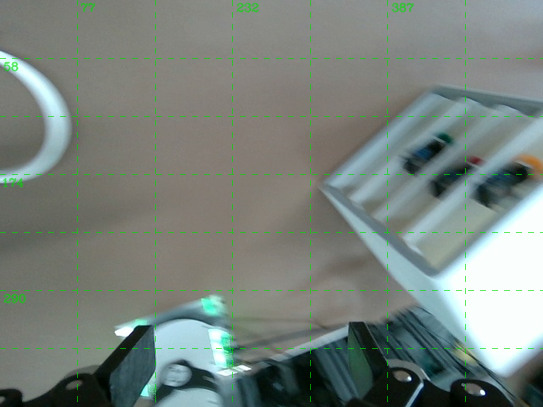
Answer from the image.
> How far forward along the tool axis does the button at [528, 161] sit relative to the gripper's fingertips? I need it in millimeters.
260 millimetres
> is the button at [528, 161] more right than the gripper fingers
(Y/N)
Y
